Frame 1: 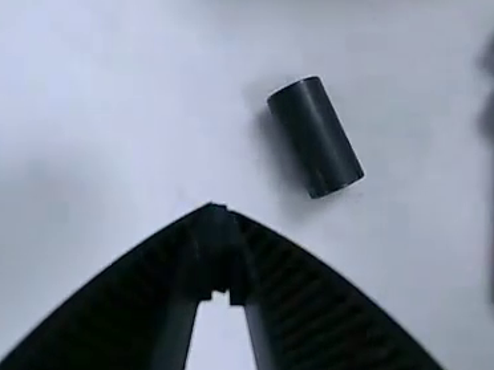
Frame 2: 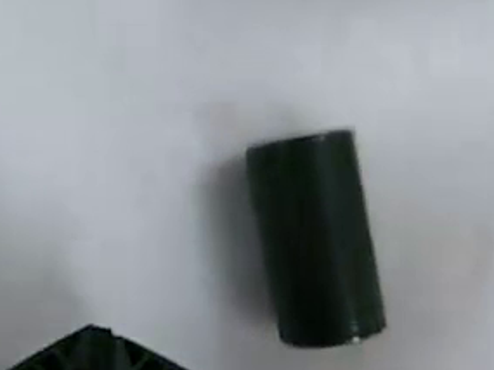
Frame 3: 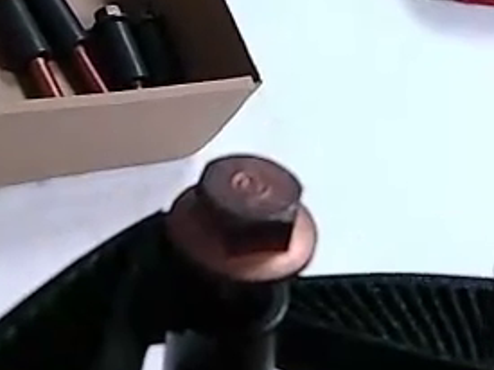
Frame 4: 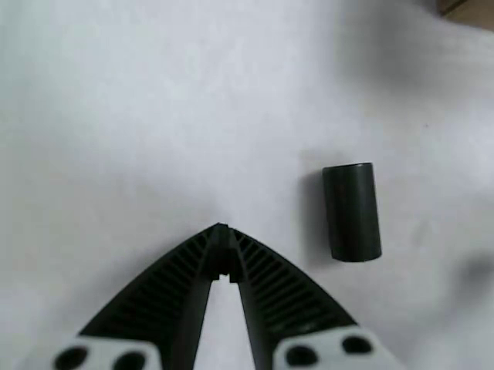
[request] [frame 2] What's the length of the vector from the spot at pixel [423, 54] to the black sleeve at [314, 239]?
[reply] About 4.3 cm, straight-line.
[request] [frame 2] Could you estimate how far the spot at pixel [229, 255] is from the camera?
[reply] Estimated at 14.1 cm.
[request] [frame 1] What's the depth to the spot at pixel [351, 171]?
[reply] 18.0 cm, roughly.
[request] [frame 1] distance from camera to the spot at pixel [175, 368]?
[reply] I'd say 10.5 cm.
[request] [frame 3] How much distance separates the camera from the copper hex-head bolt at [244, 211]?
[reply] It's roughly 10.5 cm from the lens.
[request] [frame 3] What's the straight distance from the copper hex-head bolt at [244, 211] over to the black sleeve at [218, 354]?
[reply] It comes to 2.6 cm.
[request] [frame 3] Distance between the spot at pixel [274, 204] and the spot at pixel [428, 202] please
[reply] I'd say 39.3 cm.
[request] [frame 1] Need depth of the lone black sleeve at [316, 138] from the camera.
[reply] Somewhere near 17.9 cm.
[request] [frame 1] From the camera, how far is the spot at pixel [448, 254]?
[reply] 19.3 cm from the camera.
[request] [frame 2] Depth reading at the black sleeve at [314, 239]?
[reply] 12.9 cm from the camera.
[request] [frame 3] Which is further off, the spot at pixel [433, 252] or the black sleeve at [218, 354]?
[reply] The spot at pixel [433, 252] is deeper.
